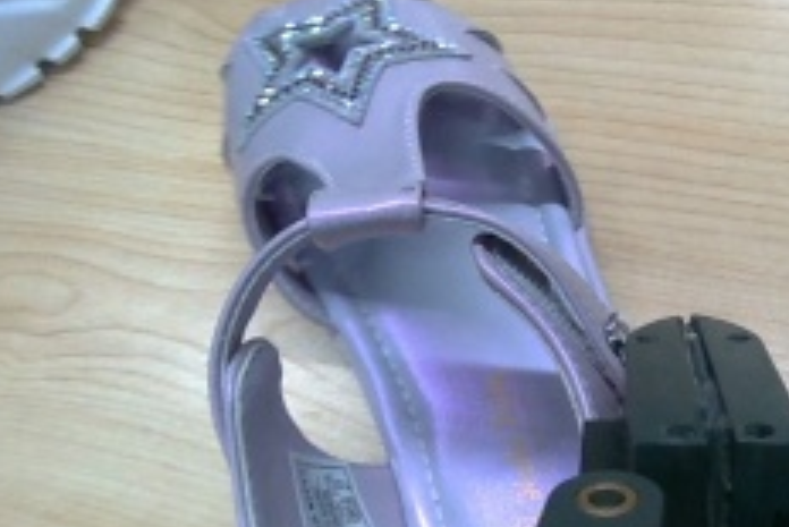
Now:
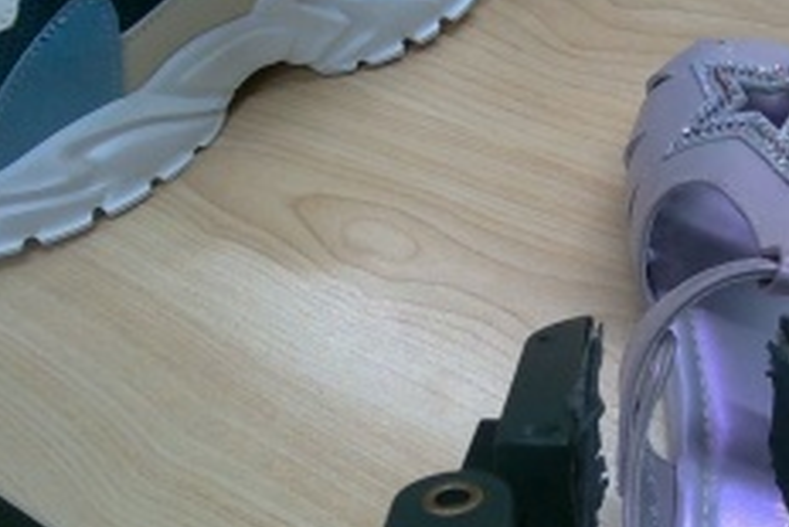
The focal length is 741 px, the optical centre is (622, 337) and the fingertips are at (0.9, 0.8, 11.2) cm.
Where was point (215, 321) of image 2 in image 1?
out of view
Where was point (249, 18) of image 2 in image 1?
out of view
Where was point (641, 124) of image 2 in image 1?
[228, 117]
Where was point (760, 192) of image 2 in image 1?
[330, 144]
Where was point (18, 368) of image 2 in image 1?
out of view
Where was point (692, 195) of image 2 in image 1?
[293, 172]
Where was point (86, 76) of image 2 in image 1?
out of view
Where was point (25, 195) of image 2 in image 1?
out of view
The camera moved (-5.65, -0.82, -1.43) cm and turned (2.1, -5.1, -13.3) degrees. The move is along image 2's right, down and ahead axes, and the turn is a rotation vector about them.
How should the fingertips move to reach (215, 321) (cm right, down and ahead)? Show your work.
In image 1: out of view, so can't triangulate
Estimated depth ≈ 20.0 cm
Right of the camera = (x - centre x) · depth / focal length = (215 - 622) · 20.0 / 741 = -11.0 cm
Down from the camera = (y - centre y) · depth / focal length = (321 - 337) · 20.0 / 741 = -0.4 cm
Offset = (right, down, depth) - fingertips = (-11.0, -0.4, 20.0) - (0.9, 0.8, 11.2) = (-11.9, -1.2, 8.8) cm
Between the fingers? no
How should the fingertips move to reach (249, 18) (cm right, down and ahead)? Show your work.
In image 1: out of view, so can't triangulate
Estimated depth ≈ 21.8 cm
Right of the camera ≈ -11.1 cm
Down from the camera ≈ -9.5 cm
Offset = (right, down, depth) - fingertips = (-11.1, -9.5, 21.8) - (0.9, 0.8, 11.2) = (-12.0, -10.3, 10.6) cm
Between the fingers? no
